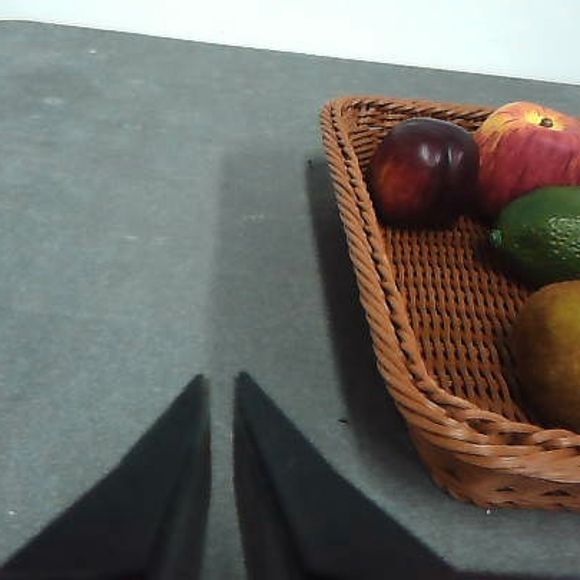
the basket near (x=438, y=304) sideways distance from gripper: 11.1 cm right
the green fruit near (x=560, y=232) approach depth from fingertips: 20.7 cm
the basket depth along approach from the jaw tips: 20.0 cm
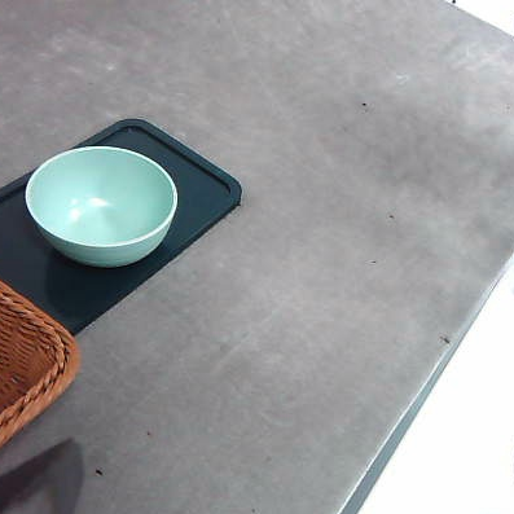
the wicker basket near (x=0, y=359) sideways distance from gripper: 22.6 cm left
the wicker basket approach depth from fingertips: 29.5 cm
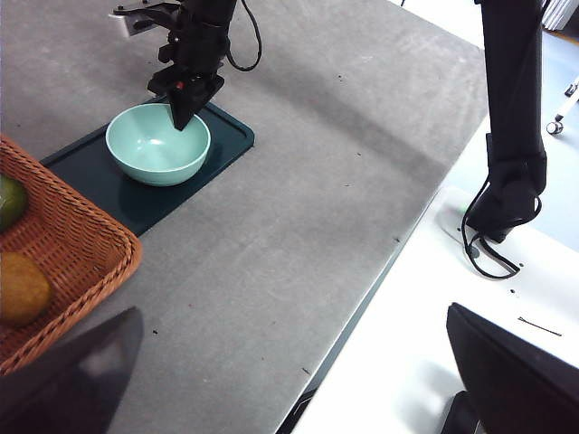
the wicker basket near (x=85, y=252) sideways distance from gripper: 22.7 cm left
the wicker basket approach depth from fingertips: 29.6 cm
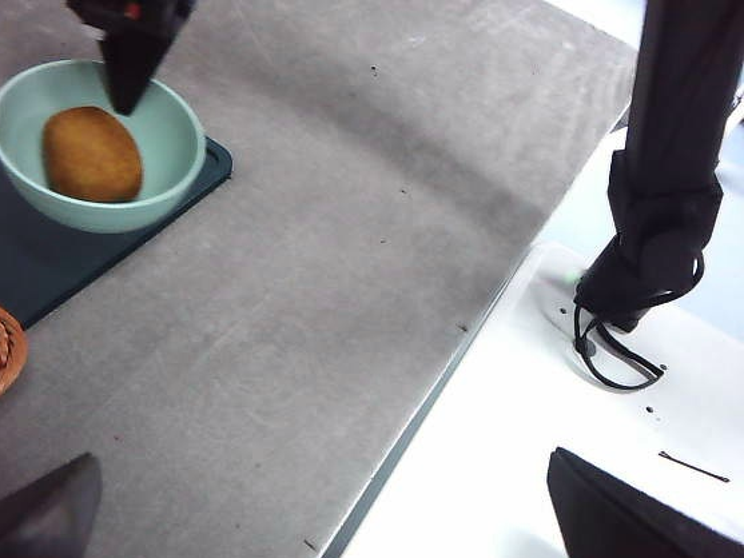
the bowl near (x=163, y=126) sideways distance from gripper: 12.6 cm left
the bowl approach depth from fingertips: 38.5 cm
